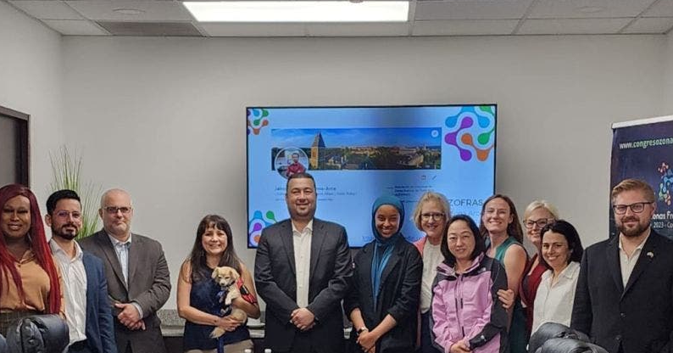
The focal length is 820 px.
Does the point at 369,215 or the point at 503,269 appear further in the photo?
the point at 369,215

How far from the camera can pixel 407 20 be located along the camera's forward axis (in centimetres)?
551

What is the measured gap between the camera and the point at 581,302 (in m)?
4.00

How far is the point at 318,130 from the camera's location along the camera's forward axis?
5.83m

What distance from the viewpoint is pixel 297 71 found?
603 centimetres

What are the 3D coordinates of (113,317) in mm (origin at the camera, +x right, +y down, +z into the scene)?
(-1202, 759, 4368)

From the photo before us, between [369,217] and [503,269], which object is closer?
[503,269]

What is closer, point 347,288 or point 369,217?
point 347,288

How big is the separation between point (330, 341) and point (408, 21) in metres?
2.27

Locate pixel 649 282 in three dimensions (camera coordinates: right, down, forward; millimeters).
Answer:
(1444, 487, 3798)

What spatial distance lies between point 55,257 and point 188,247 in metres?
1.90

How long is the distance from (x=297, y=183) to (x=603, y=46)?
2713mm

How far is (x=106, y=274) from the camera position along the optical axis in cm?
447

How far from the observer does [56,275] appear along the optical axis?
398cm

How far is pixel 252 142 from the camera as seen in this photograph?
19.1ft

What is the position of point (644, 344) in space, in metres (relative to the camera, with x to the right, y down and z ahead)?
(1.42, 0.77, 3.78)

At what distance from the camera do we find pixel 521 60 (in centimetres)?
601

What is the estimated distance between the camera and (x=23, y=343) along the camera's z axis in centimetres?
316

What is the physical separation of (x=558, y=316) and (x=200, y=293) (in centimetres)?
188

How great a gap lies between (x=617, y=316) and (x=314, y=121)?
2.69 m

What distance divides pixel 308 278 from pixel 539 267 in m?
1.27
